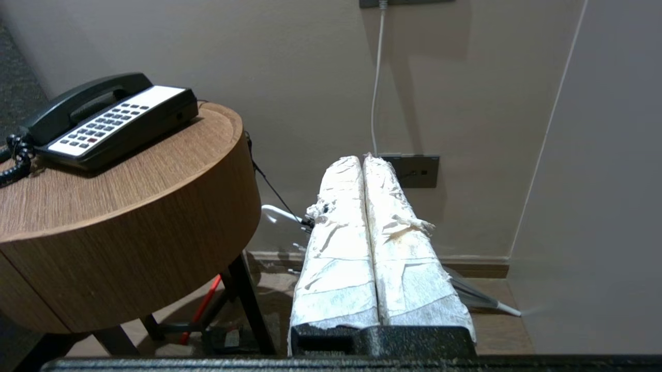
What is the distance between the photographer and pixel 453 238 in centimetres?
90.9

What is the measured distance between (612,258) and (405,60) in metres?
0.482

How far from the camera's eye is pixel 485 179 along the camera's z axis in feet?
2.591

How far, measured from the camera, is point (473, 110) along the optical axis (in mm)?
698

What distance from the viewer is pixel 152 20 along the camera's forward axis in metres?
0.660

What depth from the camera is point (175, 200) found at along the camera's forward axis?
38.8cm

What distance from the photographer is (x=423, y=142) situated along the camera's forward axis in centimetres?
75.1

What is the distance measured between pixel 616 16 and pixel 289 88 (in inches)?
22.07

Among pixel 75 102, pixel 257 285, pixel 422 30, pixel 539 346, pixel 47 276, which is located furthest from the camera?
pixel 257 285

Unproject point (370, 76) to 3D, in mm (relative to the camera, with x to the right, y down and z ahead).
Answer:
(78, -225, 678)

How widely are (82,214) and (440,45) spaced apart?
0.625 m

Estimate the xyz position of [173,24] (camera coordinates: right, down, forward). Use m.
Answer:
(-0.313, -0.323, 0.660)

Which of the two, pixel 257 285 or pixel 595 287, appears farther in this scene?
pixel 257 285

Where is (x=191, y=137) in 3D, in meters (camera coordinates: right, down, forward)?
(-0.221, -0.079, 0.526)

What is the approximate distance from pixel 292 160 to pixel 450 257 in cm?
52.5

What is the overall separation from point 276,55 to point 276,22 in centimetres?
6.1

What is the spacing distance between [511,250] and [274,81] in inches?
29.77

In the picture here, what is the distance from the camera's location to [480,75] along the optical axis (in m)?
0.656

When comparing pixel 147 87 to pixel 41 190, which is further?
pixel 147 87

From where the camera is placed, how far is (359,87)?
695 mm

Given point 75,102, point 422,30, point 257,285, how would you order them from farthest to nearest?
point 257,285 > point 422,30 > point 75,102

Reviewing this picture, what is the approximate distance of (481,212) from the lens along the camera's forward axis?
2.777 feet

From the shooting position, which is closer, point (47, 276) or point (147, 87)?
point (47, 276)
